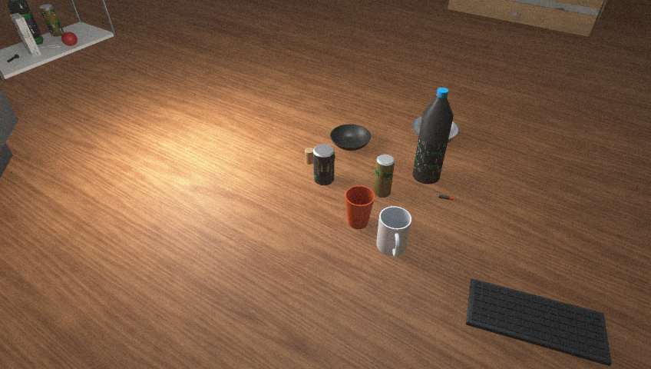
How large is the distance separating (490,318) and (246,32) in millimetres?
1910

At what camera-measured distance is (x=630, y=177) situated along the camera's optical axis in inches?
54.33

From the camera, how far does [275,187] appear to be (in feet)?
4.433

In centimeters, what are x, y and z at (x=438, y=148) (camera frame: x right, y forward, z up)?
(33.8, 127.0, 10.7)

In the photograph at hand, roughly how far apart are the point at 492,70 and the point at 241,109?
1152 mm

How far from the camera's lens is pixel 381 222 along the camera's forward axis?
1094 millimetres

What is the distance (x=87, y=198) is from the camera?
131.8 centimetres

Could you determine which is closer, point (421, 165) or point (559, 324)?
point (559, 324)

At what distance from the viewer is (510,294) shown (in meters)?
1.032

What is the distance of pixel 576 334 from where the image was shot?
3.137 ft

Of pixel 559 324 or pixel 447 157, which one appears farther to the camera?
pixel 447 157

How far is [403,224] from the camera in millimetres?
1157

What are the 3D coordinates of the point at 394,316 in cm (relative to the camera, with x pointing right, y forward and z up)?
(16.5, 100.7, -31.2)

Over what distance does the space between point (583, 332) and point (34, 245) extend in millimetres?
1409

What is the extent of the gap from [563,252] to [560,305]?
19.6cm

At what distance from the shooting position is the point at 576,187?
134.5cm

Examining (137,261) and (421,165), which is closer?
(137,261)
